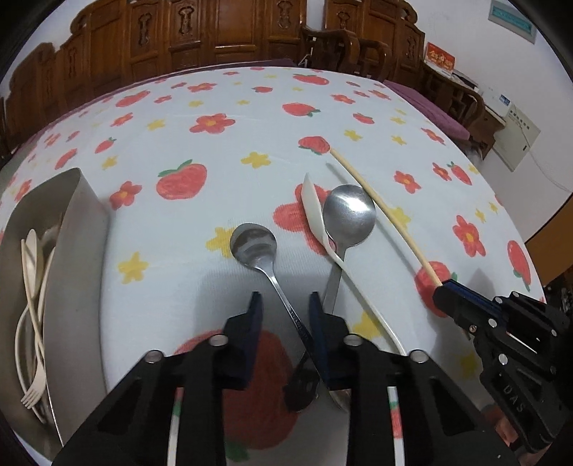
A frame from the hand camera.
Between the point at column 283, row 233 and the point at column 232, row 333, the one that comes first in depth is the point at column 232, row 333.
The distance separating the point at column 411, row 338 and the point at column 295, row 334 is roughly eight centimetres.
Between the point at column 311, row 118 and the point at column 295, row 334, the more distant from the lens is the point at column 311, row 118.
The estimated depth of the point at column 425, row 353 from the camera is six centimetres.
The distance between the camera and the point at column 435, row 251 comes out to seventeen centimetres.
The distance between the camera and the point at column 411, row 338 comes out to thirteen centimetres.
